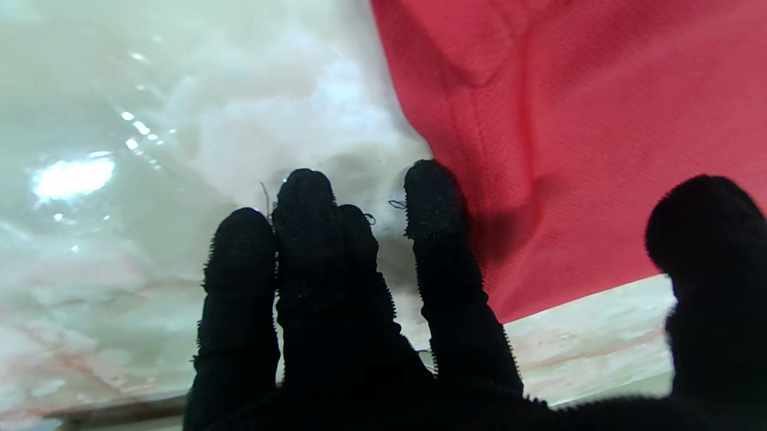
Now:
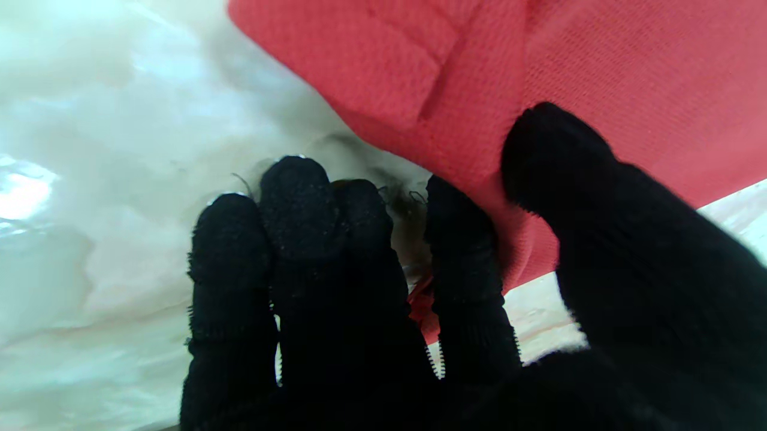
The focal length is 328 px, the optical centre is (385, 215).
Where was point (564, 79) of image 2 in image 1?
[623, 125]
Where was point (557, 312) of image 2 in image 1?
[589, 340]
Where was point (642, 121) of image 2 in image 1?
[689, 167]
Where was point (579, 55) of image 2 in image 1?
[638, 107]
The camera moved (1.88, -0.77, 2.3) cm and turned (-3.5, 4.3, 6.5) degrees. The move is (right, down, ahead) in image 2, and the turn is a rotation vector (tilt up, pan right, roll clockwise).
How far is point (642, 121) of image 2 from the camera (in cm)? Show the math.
In image 1: (689, 167)
Lens distortion: small
With the camera's turn undone = (689, 167) rotated by (3.5, -4.3, -6.5) degrees = (642, 119)
Parallax in y = 119 − 121 = -2 px, too small to triangulate
Depth ≈ 13.0 cm
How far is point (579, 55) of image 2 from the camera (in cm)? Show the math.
In image 1: (638, 107)
Lens distortion: small
With the camera's turn undone = (638, 107) rotated by (3.5, -4.3, -6.5) degrees = (592, 65)
Parallax in x = 592 − 579 = 13 px
Pixels from centre = 592 − 385 = 207 px
Depth = (focal length × move right − pixels from centre × move ahead) ÷ parallax = (328 × 1.88 − 207 × 2.3) ÷ 13 = (616.64 − 476.1) ÷ 13 = 140.54 ÷ 13 = 10.8 cm
